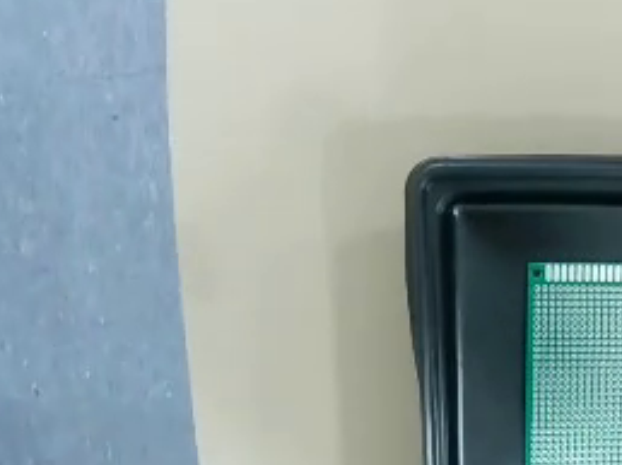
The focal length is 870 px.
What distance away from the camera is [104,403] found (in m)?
1.217

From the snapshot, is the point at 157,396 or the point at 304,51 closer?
the point at 304,51

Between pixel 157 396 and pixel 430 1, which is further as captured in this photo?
pixel 157 396

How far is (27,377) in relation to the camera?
123.1 centimetres

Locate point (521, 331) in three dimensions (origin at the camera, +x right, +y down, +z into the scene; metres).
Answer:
(0.067, 0.031, 0.272)

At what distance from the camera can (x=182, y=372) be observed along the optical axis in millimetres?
1199

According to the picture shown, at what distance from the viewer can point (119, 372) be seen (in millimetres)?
1211

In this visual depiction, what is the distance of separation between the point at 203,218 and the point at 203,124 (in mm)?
31

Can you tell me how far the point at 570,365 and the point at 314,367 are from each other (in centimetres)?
8.4

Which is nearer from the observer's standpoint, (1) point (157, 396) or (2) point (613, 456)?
(2) point (613, 456)

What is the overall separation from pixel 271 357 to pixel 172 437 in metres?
0.969

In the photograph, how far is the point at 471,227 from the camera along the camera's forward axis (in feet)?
0.890

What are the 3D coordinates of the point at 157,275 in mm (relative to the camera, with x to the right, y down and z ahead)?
(-212, 55, 1195)

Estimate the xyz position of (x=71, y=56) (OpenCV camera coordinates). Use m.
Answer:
(-0.343, -0.253, 1.195)

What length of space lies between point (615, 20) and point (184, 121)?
0.470ft

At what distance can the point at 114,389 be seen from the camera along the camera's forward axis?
1.214m

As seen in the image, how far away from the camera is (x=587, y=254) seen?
0.876 ft

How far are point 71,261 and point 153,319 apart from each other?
0.480 feet

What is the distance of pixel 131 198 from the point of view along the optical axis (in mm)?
1194

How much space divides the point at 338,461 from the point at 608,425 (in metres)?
0.092

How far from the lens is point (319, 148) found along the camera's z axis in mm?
280
